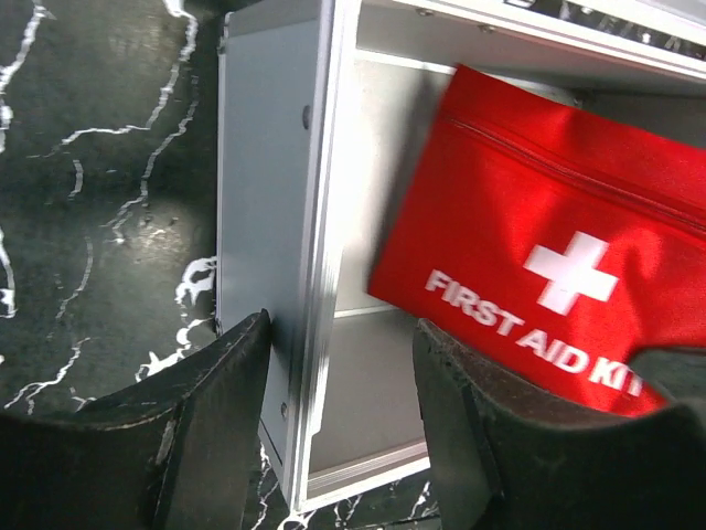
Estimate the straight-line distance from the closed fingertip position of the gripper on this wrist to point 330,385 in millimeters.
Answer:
56

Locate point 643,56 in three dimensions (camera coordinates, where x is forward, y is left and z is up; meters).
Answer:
(0.140, -0.098, 0.069)

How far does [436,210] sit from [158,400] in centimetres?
16.3

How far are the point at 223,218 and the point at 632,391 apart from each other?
19.6cm

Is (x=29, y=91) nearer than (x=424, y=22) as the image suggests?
No

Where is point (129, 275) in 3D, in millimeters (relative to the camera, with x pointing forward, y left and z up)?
(206, 103, -4)

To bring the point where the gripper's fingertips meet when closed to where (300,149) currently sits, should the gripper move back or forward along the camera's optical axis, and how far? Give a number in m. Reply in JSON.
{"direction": "back", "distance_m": 0.037}

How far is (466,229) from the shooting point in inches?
7.97

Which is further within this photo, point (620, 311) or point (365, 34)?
point (620, 311)

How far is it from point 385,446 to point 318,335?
0.074m

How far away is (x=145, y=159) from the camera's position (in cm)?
19.0

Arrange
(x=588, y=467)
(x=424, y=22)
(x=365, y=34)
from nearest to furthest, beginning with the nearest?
(x=588, y=467) < (x=424, y=22) < (x=365, y=34)

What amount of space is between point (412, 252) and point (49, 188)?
0.539 ft

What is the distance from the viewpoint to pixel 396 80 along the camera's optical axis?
0.682 ft

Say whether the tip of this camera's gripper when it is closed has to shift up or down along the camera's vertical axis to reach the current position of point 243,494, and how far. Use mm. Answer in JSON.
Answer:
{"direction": "down", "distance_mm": 39}

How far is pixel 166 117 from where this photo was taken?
0.612 ft

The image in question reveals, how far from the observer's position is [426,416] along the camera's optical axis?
11.9cm

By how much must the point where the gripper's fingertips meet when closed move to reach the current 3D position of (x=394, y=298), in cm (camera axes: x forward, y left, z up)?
(8.1, -2.8, 0.3)

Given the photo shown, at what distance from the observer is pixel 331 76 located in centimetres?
9.7

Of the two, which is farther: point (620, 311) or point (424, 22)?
point (620, 311)

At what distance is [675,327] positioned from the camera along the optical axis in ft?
0.587

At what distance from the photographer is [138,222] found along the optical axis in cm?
19.8

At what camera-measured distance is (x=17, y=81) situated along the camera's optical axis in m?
0.160

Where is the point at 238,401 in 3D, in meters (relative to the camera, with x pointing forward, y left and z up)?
(0.105, 0.026, -0.032)

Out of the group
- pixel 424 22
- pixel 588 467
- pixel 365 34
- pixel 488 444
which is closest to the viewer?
pixel 588 467

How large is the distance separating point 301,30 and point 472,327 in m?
0.151

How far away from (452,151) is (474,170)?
1.4 cm
